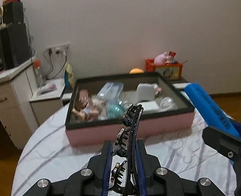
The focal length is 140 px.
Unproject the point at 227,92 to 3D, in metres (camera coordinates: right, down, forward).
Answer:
(1.680, -0.106, 1.826)

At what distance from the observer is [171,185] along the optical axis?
0.062m

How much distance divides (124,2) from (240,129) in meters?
1.375

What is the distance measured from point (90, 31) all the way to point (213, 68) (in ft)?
5.099

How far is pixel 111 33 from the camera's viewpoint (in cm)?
125.9

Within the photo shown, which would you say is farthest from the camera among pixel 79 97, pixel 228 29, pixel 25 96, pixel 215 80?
pixel 215 80

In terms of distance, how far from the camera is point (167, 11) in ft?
3.968

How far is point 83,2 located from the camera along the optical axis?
3.510 ft

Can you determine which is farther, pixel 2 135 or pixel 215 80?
pixel 215 80

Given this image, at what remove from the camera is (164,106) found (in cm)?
31.1

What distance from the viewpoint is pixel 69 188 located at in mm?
62

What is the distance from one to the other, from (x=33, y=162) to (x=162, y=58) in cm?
128.7

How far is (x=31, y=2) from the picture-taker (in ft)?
3.130

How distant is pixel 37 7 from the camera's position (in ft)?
3.293

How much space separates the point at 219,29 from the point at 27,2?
7.007ft

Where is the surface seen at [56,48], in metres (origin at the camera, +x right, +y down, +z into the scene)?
(-0.609, -0.474, 1.229)
